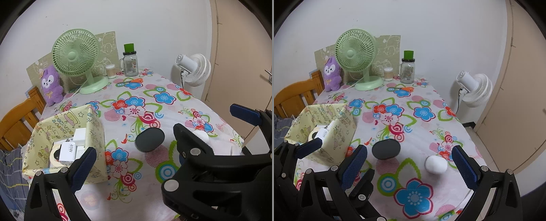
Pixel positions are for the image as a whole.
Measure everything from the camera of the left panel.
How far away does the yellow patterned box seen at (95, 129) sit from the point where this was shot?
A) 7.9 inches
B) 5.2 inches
A

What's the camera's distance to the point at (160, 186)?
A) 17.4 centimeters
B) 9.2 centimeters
A

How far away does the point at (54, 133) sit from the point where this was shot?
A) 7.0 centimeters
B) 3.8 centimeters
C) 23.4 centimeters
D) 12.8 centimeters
C

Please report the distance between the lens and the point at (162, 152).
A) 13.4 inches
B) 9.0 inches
B

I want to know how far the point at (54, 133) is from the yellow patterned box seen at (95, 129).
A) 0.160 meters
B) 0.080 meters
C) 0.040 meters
A

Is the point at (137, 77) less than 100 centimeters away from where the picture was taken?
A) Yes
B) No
A

